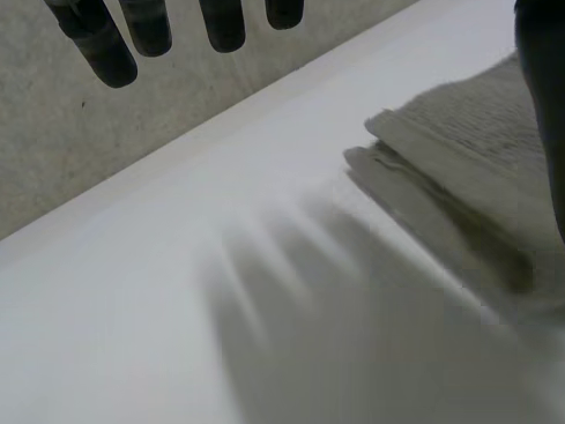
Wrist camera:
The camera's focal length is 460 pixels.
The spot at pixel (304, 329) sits 0.293 m from the camera.
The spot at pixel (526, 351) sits 0.225 m from the camera.
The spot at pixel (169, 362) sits 0.318 m from the camera.
